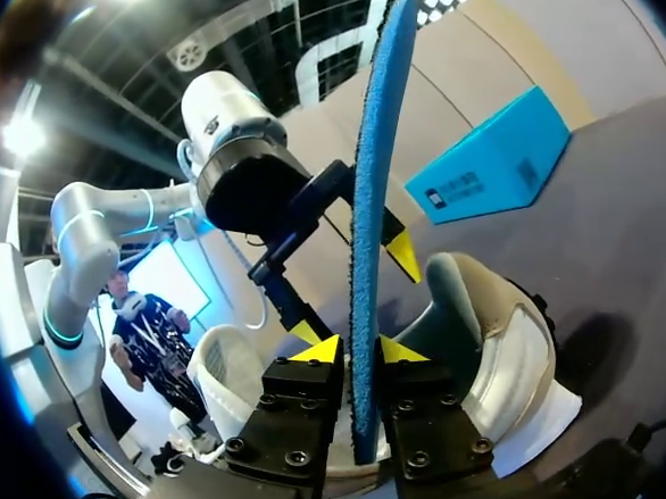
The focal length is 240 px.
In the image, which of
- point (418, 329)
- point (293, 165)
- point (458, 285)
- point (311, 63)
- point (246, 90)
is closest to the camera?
point (458, 285)

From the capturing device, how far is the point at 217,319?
169.9cm

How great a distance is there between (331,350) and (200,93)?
319 millimetres

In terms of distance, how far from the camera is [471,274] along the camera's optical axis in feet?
0.290

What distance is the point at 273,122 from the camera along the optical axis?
0.696 feet

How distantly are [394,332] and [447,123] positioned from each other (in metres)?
1.859

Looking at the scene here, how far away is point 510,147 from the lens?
270mm

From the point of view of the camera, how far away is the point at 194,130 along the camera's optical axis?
21.7cm

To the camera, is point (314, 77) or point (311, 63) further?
point (314, 77)

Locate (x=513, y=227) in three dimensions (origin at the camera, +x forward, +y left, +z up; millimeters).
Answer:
(277, -262, 32)

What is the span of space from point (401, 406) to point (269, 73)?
557.4 centimetres

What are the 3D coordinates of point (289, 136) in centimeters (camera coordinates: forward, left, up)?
(162.1, 34.2, 82.9)

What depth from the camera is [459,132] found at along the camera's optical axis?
1551mm

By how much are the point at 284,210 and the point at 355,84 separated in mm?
1977

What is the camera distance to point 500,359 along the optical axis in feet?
0.203

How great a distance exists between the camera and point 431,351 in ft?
0.387

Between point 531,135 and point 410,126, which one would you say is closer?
point 531,135

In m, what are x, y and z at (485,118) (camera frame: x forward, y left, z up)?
(1.428, -1.200, 1.072)

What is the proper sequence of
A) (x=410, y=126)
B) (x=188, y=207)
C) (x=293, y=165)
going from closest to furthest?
(x=293, y=165), (x=188, y=207), (x=410, y=126)

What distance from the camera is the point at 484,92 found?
4.391ft

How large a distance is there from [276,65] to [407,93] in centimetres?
390.4

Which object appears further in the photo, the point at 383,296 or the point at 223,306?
the point at 223,306

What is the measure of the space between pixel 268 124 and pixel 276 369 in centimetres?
21.7
